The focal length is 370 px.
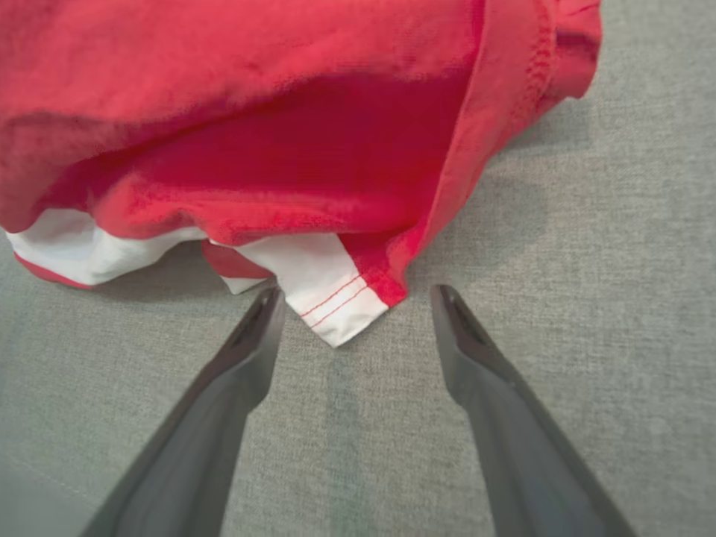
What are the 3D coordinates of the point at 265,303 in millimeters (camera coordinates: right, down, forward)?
(-25, 9, 96)

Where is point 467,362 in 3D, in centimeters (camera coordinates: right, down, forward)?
(2.4, 2.1, 8.2)

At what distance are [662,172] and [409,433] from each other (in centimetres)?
12.0

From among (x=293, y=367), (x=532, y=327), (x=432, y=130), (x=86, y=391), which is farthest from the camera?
(x=86, y=391)

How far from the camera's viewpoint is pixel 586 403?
0.350ft

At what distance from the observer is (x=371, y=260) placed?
13.5cm

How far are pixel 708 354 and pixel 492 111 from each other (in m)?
0.090

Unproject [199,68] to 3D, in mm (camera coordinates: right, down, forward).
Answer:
(-38, -48, 84)

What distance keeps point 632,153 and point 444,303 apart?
0.301 ft

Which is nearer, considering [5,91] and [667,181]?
[5,91]

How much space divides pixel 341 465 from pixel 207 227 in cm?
9.1

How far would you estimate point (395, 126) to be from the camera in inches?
3.71

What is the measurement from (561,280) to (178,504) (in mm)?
118

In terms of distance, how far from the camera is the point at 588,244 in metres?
0.121

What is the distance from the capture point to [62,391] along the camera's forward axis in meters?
0.190

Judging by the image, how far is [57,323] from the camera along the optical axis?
0.207 metres

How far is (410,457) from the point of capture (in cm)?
11.9

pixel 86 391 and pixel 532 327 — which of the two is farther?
pixel 86 391

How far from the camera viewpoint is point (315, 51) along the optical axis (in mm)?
79

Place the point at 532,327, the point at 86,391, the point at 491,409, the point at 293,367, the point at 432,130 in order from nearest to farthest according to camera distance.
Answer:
the point at 491,409 < the point at 432,130 < the point at 532,327 < the point at 293,367 < the point at 86,391

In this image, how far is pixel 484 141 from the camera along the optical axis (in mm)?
89

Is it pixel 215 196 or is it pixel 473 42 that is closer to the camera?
pixel 473 42
